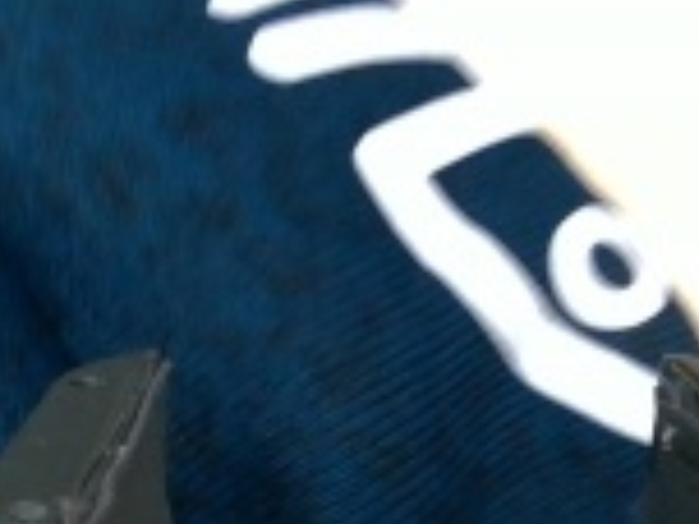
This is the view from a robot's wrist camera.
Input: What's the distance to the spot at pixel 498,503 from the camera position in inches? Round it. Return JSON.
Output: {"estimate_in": 5}
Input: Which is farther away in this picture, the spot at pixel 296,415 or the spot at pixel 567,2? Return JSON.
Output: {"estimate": "spot at pixel 567,2"}
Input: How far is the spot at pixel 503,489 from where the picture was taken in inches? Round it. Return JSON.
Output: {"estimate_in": 5}
